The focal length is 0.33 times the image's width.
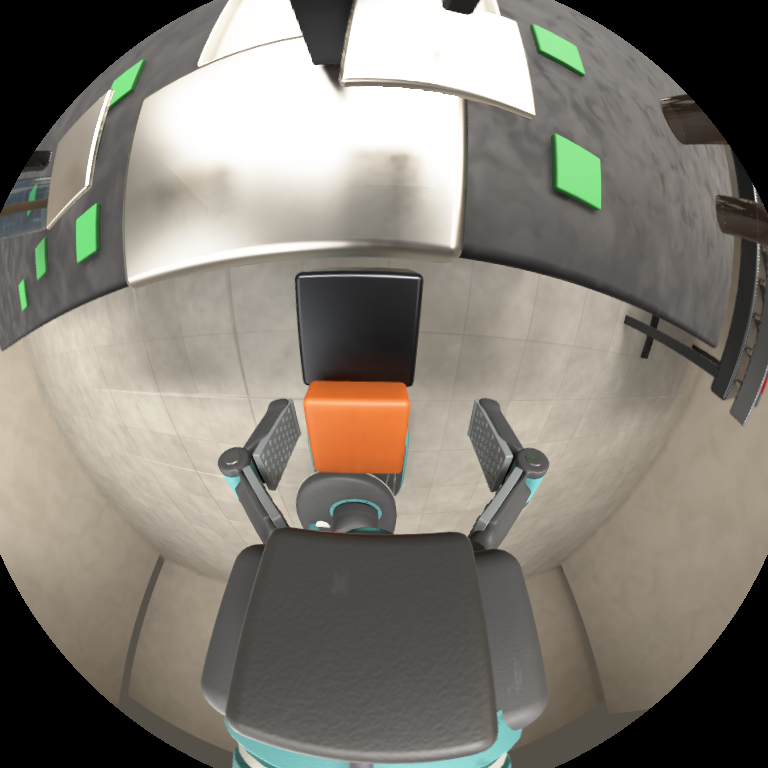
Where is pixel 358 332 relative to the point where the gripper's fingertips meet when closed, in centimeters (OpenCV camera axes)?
(-0.7, -3.2, -6.7)

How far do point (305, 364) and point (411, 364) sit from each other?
31mm

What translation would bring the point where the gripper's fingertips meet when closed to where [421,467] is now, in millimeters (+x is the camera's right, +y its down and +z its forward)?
(197, 421, 1137)

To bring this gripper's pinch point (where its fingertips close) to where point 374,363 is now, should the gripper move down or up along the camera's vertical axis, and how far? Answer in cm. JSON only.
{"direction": "up", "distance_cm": 2.4}

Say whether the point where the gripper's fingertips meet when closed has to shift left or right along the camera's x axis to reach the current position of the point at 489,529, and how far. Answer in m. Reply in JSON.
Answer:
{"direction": "right", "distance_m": 0.034}

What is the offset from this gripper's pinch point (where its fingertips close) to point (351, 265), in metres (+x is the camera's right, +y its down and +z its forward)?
(-0.110, -0.420, 0.654)

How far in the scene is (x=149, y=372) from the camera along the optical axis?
925mm

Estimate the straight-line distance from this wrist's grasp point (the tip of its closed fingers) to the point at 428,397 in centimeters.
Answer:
94.4

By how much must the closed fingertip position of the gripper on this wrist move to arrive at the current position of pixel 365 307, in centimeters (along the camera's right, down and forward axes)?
(-0.5, -3.8, -7.0)

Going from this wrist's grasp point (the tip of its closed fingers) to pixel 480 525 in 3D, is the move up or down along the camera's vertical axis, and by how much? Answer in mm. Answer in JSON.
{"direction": "down", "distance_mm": 27}

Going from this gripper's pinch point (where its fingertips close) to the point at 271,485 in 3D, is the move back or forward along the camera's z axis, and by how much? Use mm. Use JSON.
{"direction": "back", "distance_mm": 34}

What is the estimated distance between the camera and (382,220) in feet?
0.326

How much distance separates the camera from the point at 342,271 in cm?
6.1

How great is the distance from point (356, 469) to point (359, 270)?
6.1 centimetres

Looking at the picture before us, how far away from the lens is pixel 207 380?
97.0 cm

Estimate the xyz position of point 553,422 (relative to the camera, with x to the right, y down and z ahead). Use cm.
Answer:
(94.6, 21.5, 118.4)

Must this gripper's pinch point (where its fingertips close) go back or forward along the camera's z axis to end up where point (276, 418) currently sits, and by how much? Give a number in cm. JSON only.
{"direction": "back", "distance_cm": 2.1}

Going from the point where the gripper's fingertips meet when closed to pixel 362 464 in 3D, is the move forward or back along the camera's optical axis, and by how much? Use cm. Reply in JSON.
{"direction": "back", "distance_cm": 5.7}

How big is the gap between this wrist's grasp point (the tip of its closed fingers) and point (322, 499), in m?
0.724

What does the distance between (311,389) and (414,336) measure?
3.3cm
